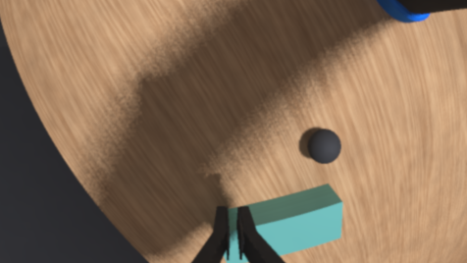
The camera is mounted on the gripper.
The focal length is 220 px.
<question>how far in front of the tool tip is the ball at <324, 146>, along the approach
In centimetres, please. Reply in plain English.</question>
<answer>3.7 cm or so.</answer>
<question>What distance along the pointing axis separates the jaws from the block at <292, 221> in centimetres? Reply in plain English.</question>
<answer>2.9 cm ahead.</answer>
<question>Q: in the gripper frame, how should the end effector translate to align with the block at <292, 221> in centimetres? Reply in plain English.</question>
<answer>Adjust 5.6 cm right and 3.3 cm down.</answer>
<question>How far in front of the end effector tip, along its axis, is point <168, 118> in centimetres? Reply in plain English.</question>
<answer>7.2 cm.</answer>
